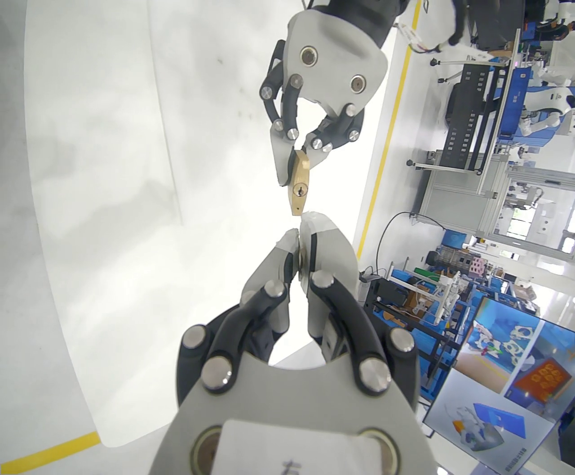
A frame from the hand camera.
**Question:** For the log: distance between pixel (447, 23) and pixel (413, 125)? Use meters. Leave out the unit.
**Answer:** 1.424

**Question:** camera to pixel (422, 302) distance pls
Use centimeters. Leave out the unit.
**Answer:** 275.6

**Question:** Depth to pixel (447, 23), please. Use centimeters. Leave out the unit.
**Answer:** 233.8

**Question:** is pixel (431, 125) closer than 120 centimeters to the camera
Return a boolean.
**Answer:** false

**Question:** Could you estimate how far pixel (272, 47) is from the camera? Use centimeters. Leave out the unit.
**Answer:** 29.0

